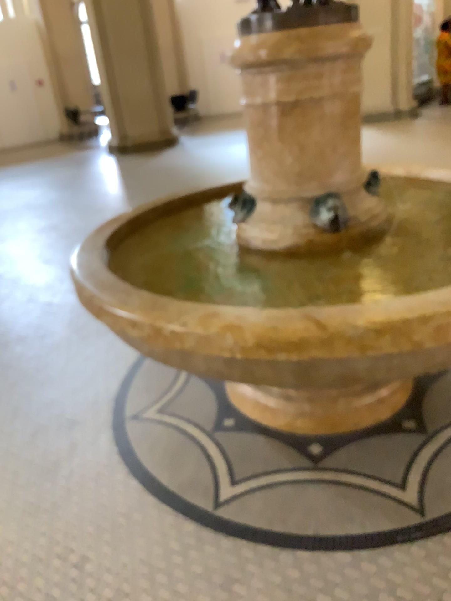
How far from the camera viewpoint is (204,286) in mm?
2129

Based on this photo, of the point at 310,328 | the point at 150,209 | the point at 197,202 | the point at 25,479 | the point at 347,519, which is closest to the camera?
the point at 310,328

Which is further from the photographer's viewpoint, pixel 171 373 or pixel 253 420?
pixel 171 373

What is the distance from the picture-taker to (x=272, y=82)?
70.0 inches

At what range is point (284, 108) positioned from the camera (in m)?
1.81

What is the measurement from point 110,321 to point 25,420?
116 centimetres

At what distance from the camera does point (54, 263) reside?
4.54 m

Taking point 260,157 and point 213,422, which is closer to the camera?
point 260,157

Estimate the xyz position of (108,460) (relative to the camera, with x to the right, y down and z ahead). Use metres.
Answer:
(-0.49, 0.67, 2.13)

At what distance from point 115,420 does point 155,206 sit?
1.10 meters

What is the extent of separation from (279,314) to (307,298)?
484mm

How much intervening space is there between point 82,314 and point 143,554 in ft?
6.87

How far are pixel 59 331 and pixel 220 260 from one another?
5.02ft

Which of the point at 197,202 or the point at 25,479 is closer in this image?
the point at 25,479

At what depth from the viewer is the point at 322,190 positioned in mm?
1919

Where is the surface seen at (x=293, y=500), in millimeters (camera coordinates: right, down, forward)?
(239, 715, 1817)

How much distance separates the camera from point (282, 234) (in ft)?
6.37

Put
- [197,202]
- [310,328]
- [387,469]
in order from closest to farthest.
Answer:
1. [310,328]
2. [387,469]
3. [197,202]

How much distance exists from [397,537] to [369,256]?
984mm

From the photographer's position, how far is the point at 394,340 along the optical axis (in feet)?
4.30

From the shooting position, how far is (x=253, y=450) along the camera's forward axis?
2076 mm

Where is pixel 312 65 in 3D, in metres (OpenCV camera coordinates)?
(0.29, -0.78, 1.72)

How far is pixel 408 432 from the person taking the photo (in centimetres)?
206
